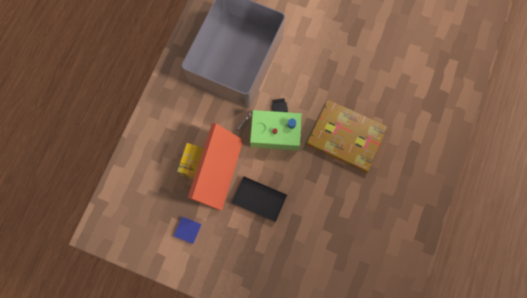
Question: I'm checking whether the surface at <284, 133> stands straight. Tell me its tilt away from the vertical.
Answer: 90°

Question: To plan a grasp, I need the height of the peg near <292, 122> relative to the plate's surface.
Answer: 2 centimetres

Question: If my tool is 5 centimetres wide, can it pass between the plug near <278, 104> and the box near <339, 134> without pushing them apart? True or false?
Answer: true

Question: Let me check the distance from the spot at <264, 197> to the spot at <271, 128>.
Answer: 16 centimetres

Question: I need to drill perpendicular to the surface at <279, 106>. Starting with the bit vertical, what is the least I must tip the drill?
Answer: 1°

